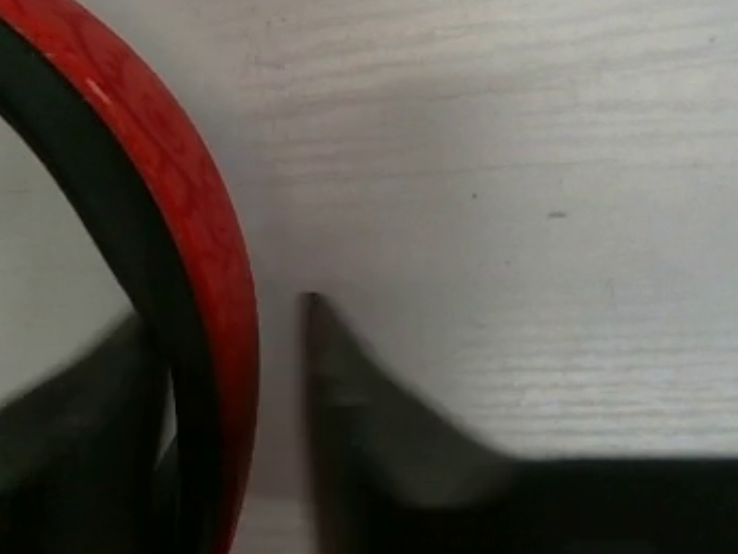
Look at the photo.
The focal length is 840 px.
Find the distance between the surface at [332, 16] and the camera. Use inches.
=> Approximately 6.1 in.
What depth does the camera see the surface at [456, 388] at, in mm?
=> Depth: 165 mm.
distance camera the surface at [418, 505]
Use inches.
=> 2.7 in or so.
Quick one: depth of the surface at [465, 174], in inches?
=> The depth is 6.2 in.
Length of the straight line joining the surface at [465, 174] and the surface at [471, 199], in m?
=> Best guess: 0.005 m.
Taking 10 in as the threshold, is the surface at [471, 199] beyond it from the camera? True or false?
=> false
